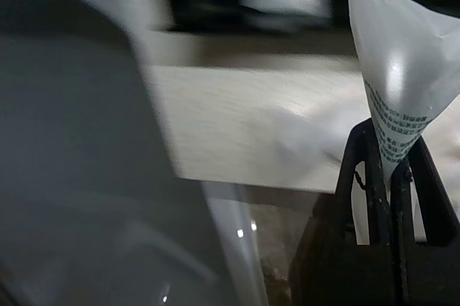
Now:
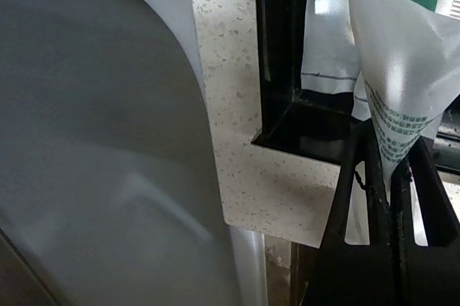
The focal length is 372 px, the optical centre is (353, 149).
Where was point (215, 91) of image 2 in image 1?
[138, 26]
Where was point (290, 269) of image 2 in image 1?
[289, 280]
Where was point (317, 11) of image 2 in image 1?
out of view
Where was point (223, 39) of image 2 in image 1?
out of view
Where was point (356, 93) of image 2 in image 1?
out of view
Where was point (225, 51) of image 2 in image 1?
out of view
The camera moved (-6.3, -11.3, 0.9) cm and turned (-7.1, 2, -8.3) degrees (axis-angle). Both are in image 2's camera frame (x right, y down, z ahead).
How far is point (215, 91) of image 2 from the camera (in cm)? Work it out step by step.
In image 1: (138, 26)
Lens distortion: small
With the camera's turn undone = (138, 26) rotated by (7.1, -2, 8.3) degrees = (133, -65)
Parallax in y = -65 - 91 = -156 px
Pixels from centre = -65 - 149 = -214 px
Depth = (focal length * move down - pixels from centre * move ahead) / parallax = (372 * (-11.3) - (-214) * 0.9) / (-156) = (-4203.6 - (-192.6)) / (-156) = -4011 / (-156) = 25.7 cm
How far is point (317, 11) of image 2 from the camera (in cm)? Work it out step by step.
In image 1: out of view, so can't triangulate
Estimated depth ≈ 17.9 cm
